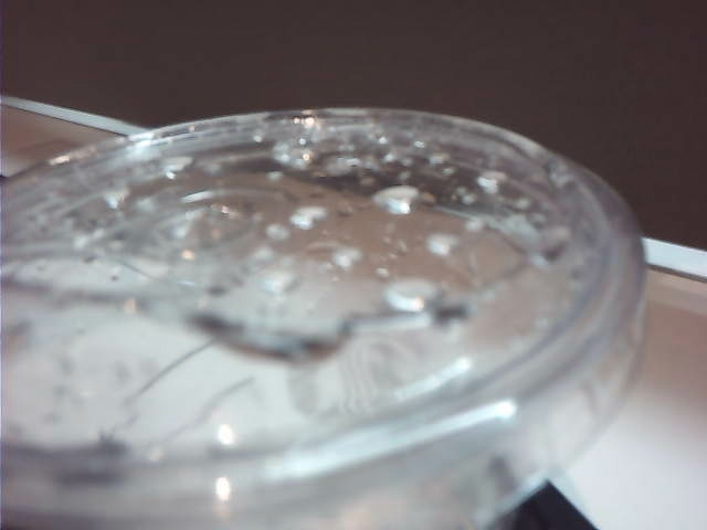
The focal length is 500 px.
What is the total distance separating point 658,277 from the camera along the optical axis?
0.26 m

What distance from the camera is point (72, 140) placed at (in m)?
0.55

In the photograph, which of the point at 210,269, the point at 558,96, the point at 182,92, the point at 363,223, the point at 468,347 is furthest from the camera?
the point at 182,92

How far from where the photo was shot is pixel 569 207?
11.97 inches

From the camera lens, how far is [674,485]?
0.16 meters

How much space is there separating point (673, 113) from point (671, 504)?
165mm

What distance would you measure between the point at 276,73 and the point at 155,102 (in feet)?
0.58

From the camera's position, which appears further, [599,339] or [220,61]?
[220,61]

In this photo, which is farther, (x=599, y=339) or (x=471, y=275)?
(x=471, y=275)

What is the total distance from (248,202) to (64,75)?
38.0 cm

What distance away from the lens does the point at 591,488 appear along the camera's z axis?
0.16 m

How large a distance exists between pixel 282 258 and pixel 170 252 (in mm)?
65

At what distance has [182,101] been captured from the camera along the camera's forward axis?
45.0 centimetres

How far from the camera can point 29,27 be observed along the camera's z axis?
55.7cm

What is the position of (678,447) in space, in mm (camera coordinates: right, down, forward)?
(111, 64, 175)

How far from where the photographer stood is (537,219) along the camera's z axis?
0.995ft

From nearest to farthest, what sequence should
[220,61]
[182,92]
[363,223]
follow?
1. [363,223]
2. [220,61]
3. [182,92]

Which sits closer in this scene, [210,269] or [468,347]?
[468,347]

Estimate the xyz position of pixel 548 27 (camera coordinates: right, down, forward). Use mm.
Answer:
(90, -113, 242)

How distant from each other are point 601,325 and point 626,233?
76 mm

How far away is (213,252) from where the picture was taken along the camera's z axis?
29.4cm

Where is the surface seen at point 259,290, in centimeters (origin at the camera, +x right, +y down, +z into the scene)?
(-5.4, 1.5, 26.9)

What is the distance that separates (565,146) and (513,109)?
0.03 meters
